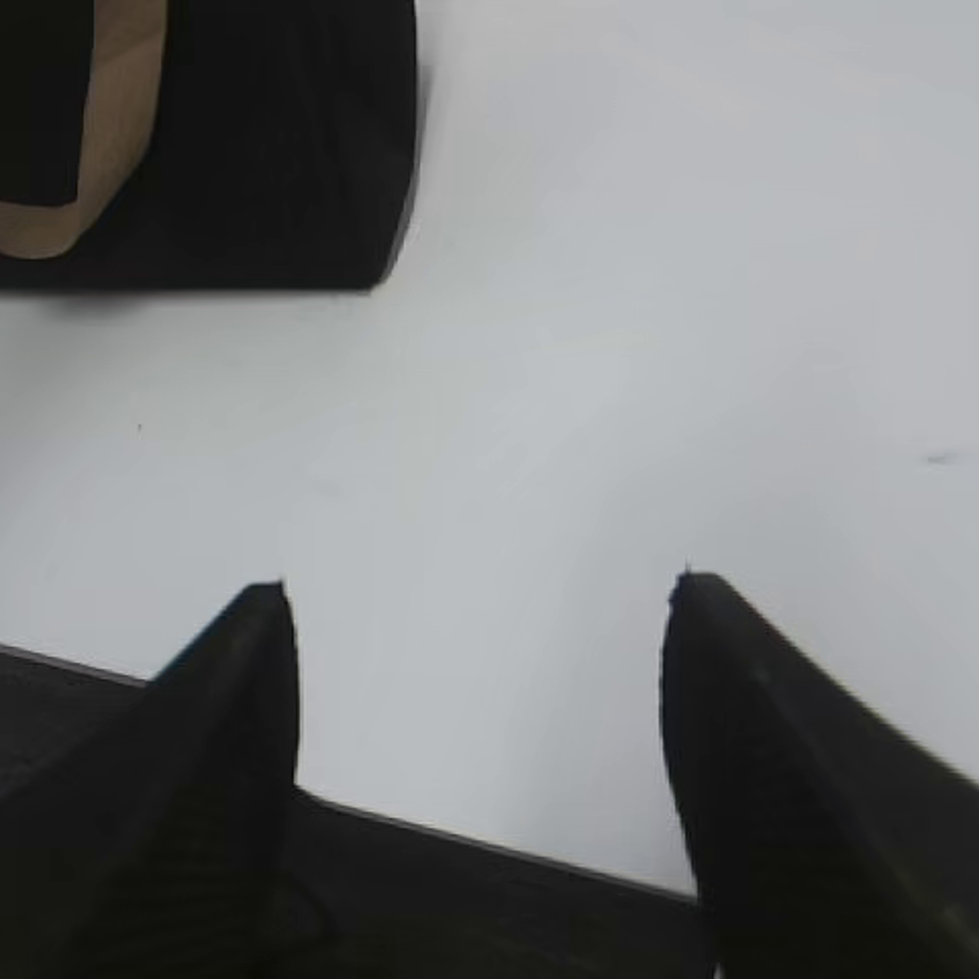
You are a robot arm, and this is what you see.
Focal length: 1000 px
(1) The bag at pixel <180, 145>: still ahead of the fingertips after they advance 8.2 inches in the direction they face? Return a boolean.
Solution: true
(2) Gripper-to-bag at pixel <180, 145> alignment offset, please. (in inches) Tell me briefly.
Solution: The offset is 4.4 inches left and 0.8 inches up.
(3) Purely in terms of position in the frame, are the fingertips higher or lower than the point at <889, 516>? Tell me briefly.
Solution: In the frame, the fingertips appear lower than the point at <889, 516>.
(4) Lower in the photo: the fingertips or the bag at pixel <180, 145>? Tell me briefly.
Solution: In the photo, the fingertips appear lower than the bag at pixel <180, 145>.
